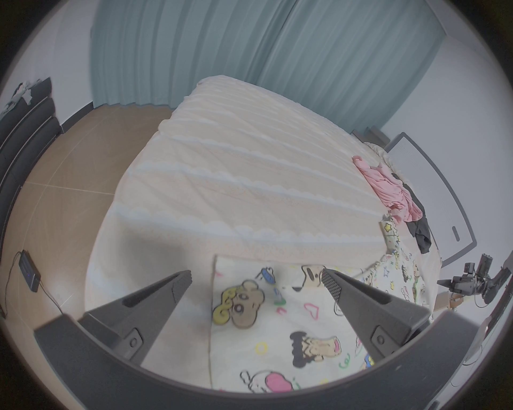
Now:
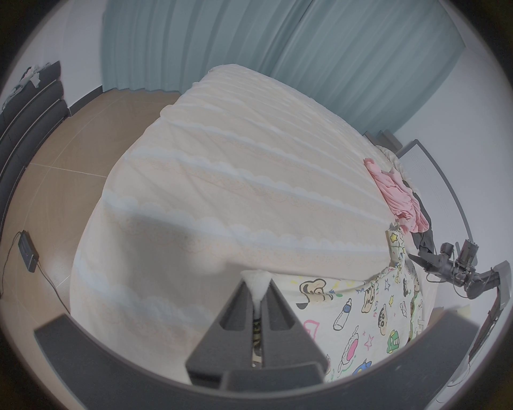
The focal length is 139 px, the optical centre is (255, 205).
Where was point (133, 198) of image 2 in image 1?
[144, 209]
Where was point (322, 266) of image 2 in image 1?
[321, 257]
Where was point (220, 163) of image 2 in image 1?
[220, 172]
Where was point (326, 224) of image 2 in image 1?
[321, 220]
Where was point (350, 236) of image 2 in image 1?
[344, 229]
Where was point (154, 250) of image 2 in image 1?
[169, 253]
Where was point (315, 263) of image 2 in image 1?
[313, 255]
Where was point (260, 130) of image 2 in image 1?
[253, 139]
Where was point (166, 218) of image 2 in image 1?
[178, 224]
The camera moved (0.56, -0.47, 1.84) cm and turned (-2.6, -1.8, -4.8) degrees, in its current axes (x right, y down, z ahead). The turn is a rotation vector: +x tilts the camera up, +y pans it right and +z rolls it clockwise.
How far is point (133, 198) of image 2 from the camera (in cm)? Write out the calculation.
In image 1: (144, 209)
Lens distortion: too large to triangulate
Estimated depth ≈ 10.7 cm
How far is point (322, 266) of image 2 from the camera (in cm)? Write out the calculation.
In image 1: (321, 257)
Lens distortion: too large to triangulate
Estimated depth ≈ 14.6 cm
